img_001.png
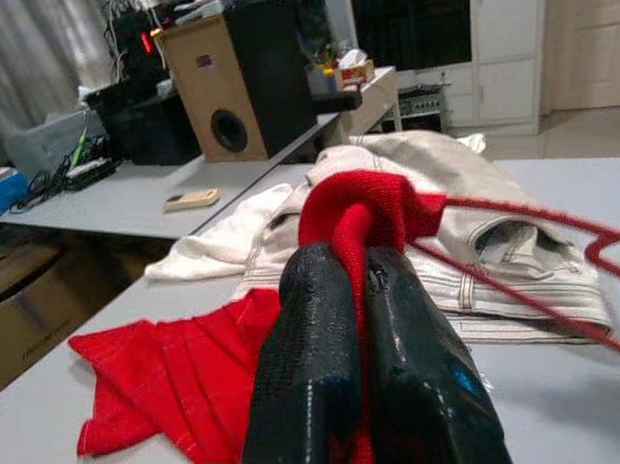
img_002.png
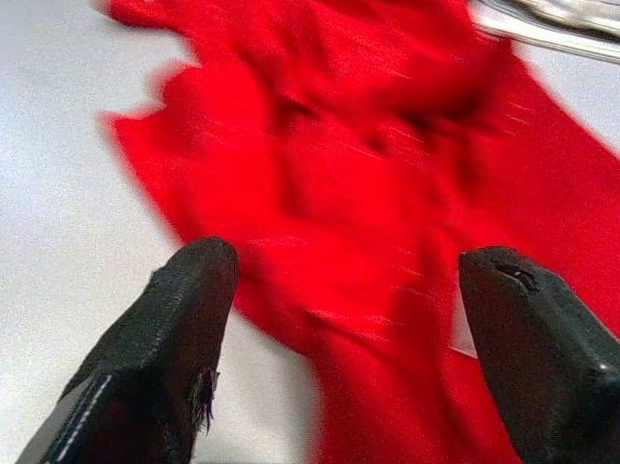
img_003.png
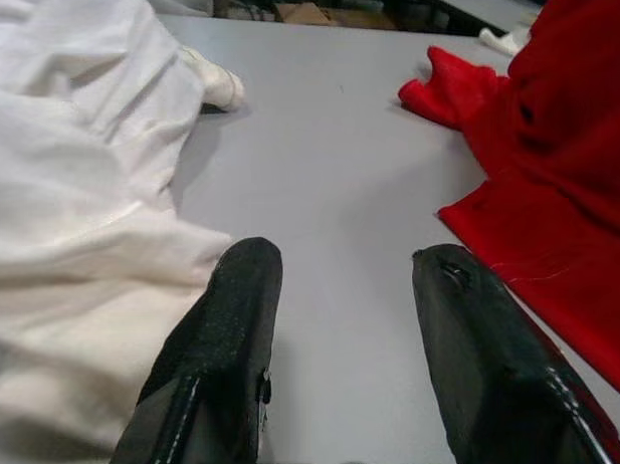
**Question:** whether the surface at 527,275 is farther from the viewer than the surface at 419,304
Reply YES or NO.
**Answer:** YES.

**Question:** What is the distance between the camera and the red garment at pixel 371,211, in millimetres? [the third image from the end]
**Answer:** 94mm.

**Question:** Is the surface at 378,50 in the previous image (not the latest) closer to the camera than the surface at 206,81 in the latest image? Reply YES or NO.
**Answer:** YES.

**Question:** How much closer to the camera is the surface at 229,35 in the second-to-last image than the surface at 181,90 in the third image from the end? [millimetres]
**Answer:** 684mm.

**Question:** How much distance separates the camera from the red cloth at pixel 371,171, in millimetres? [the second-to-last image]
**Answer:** 182mm.

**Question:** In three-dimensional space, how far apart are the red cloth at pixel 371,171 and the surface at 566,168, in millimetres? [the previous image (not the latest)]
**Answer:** 93mm.

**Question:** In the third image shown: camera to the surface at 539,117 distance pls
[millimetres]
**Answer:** 315mm.

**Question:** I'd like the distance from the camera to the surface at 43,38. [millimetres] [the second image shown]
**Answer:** 325mm.

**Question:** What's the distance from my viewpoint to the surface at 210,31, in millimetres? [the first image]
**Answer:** 846mm.

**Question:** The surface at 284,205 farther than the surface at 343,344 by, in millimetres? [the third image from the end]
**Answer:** 454mm.

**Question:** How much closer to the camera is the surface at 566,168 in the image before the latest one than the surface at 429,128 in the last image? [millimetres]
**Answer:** 208mm.

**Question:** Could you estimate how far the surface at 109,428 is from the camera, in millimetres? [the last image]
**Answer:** 118mm.

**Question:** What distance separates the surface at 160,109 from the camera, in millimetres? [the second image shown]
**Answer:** 223mm.

